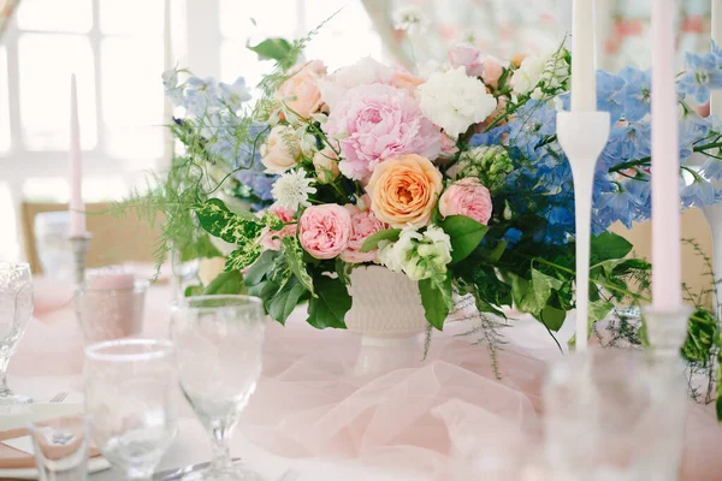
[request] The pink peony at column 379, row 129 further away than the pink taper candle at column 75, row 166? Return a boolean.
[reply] False
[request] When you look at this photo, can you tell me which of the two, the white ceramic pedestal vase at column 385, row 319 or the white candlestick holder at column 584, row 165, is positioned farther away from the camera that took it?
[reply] That's the white ceramic pedestal vase.
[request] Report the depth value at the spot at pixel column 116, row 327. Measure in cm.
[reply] About 156.8 cm.
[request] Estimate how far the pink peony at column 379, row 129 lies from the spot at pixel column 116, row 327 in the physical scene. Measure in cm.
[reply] 42.7 cm or so.
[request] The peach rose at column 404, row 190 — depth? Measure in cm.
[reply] I'd estimate 137.2 cm.
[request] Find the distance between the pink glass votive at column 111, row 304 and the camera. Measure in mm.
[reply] The depth is 1569 mm.
